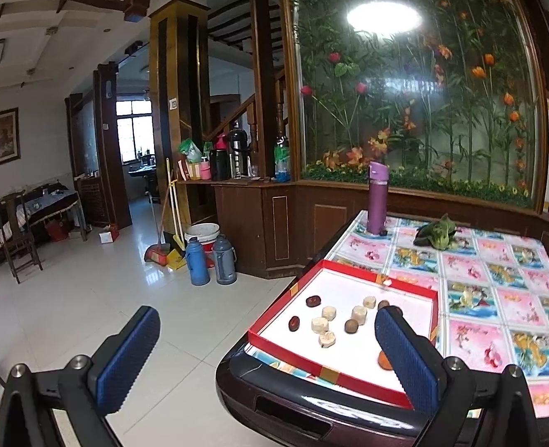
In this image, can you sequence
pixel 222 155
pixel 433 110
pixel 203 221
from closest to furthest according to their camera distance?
pixel 433 110 → pixel 222 155 → pixel 203 221

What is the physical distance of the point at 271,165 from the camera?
178.7cm

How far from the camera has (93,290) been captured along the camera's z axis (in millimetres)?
1706

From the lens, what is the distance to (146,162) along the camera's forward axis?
483.3 centimetres

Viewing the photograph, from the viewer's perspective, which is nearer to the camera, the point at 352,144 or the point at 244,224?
the point at 352,144

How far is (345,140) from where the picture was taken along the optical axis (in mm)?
1544

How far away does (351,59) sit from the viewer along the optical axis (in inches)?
52.38

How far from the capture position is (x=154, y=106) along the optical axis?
2003 mm

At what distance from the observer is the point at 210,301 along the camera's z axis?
5.394 ft

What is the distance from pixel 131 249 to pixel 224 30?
342.9 cm

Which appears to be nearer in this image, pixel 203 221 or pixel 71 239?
pixel 203 221

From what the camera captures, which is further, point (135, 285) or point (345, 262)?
point (135, 285)

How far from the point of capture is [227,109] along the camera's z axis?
5438 mm

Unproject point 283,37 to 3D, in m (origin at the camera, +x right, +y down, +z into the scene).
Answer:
(0.072, -1.277, 1.403)

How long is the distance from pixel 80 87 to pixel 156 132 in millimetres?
2786

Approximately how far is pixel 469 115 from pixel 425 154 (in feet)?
1.38

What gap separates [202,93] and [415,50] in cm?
179.8

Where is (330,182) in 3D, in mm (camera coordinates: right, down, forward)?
(364, -269, 1613)

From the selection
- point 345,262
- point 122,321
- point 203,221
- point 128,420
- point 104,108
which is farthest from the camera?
point 104,108

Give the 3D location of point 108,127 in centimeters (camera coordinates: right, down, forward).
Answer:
(-227.7, -135.7, 279.7)

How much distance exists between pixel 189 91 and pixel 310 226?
1.55 meters

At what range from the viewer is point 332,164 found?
5.335ft

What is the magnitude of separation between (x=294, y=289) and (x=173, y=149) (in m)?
1.97
